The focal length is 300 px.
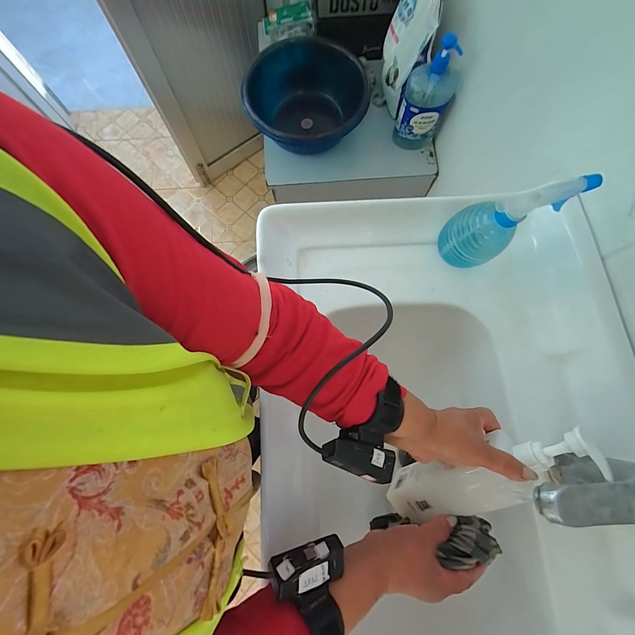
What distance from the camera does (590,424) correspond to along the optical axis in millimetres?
392

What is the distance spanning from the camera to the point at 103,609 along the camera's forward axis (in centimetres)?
12.0

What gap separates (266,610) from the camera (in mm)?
279

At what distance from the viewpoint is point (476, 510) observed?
353 mm

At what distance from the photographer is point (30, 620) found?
0.102m

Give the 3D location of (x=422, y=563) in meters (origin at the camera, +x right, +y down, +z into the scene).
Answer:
(0.110, 0.259, 0.317)

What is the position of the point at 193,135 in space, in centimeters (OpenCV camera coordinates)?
(-51.8, -76.1, 125.8)

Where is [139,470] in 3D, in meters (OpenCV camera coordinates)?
(-0.094, 0.081, 0.160)

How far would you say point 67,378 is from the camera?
113mm

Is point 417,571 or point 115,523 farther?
point 417,571

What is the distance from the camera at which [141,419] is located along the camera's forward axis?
0.142 m

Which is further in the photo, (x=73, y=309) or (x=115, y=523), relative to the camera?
(x=115, y=523)

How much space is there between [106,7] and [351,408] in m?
1.205

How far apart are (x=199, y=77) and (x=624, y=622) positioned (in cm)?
157.7

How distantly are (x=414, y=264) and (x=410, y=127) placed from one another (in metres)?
0.582

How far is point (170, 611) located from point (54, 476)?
3.66 inches

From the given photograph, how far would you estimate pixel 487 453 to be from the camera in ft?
1.016

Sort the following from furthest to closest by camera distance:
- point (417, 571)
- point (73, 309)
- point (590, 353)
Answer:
point (590, 353)
point (417, 571)
point (73, 309)

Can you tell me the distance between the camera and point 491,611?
1.262 feet

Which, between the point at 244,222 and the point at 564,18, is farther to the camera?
the point at 244,222

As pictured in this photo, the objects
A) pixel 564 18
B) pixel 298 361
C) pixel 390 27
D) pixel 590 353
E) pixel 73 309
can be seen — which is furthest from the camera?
pixel 390 27

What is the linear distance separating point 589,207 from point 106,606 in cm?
61.9

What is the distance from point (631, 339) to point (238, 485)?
1.627ft
